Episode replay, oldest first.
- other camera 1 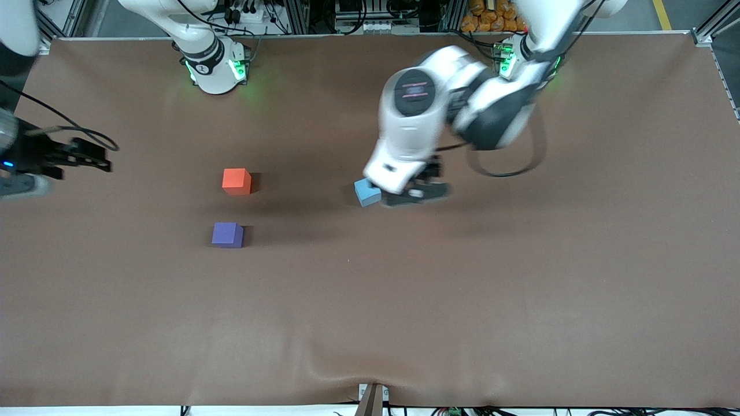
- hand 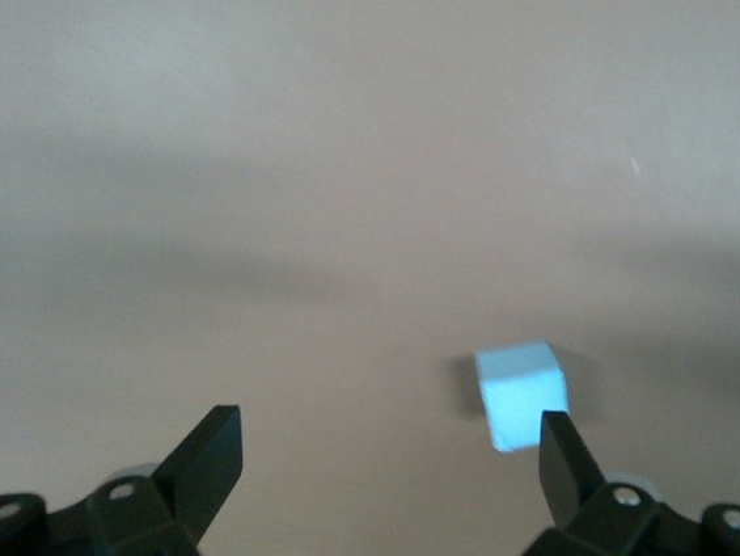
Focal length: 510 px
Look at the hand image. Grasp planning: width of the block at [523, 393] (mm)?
63
